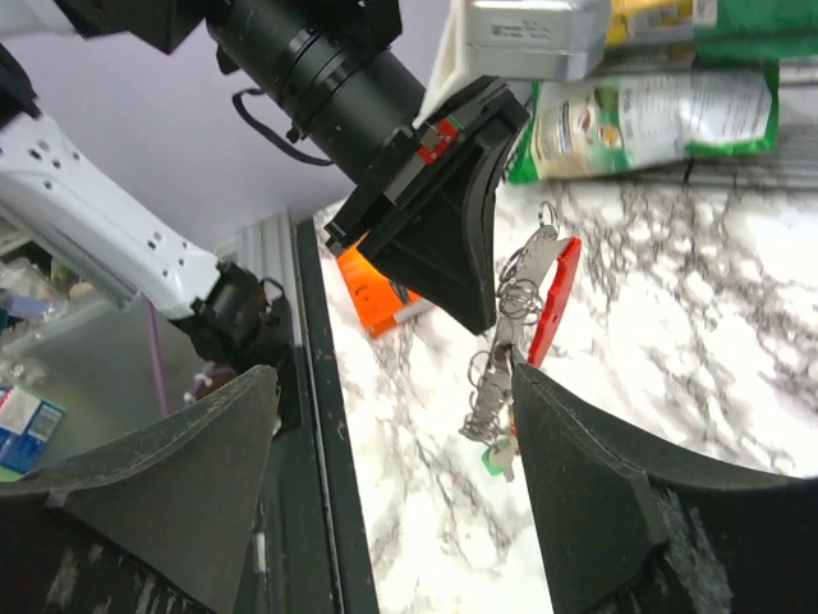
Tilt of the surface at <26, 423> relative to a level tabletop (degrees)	88 degrees
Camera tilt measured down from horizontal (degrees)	47 degrees
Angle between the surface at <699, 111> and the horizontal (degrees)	47 degrees
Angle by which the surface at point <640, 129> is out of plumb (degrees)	28 degrees
